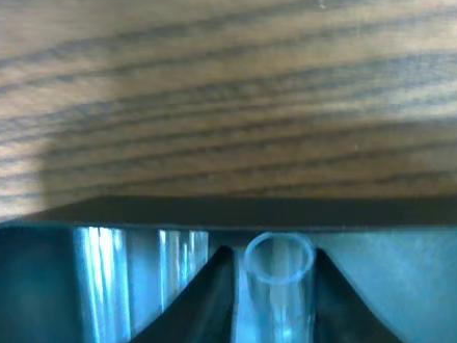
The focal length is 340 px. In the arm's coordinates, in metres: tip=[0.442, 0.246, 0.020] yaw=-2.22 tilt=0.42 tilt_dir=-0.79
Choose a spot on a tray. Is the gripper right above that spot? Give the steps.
Tray: pixel (251, 212)
Spot straight below the gripper: (274, 232)
Gap right in the image ≈ -0.007 m
Gap up in the image ≈ 0.012 m
Image right, in the arm's axes = (cos(yaw), sin(yaw)) = (cos(-2.22), sin(-2.22)) = (-0.605, -0.797)
Image up, in the arm's axes = (-sin(yaw), cos(yaw)) = (0.797, -0.605)
Move = gap right * image right + gap up * image up = -0.007 * (-0.605, -0.797) + 0.012 * (0.797, -0.605) = (0.014, -0.002) m
New position = tip + move = (0.442, 0.246) + (0.014, -0.002) = (0.456, 0.244) m
Length of the move = sqrt(0.014^2 + (-0.002)^2) = 0.014 m
Lined up (within 0.02 m)? 0.014 < 0.02, so yes
